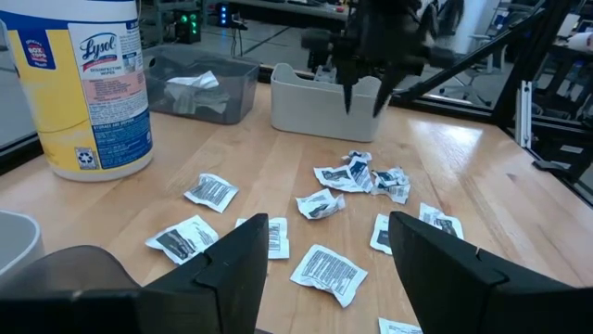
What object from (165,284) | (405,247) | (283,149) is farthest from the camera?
(283,149)

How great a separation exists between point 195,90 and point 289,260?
32.4 centimetres

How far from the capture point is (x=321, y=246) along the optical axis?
0.288 m

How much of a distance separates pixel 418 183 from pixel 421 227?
35.1 centimetres

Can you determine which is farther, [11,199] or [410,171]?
[410,171]

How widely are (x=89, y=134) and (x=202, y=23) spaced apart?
4817 millimetres

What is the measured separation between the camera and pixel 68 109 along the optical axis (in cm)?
27.5

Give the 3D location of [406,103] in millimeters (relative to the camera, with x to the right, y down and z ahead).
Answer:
(249, -155, 696)

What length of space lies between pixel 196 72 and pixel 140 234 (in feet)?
1.437

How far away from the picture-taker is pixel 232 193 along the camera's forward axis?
33.5cm

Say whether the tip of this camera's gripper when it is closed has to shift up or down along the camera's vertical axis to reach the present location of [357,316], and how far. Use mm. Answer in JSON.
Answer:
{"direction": "down", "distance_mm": 94}

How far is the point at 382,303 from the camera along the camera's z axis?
24.3cm

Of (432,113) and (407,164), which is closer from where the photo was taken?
(407,164)

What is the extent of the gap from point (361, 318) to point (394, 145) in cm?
34.6

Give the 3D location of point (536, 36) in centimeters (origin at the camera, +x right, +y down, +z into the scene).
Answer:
(47.2, -26.5, 58.9)

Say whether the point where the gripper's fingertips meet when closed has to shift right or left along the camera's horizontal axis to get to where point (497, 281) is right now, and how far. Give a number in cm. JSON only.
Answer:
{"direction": "right", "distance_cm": 2.9}

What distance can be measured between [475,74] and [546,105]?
3.136ft

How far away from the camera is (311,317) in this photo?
22.5 centimetres

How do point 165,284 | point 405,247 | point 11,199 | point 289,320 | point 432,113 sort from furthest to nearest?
1. point 432,113
2. point 11,199
3. point 289,320
4. point 405,247
5. point 165,284

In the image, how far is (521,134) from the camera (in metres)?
0.606

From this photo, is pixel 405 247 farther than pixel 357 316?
No

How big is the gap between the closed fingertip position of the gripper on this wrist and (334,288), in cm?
15.9

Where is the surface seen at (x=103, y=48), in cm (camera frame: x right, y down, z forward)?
(-17.5, -10.8, 26.5)

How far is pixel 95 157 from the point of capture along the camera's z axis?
0.305m

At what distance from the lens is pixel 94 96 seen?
10.94 inches

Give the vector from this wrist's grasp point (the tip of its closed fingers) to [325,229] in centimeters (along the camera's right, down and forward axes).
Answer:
(1.7, 4.2, 20.0)

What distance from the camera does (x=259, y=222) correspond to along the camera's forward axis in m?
0.096
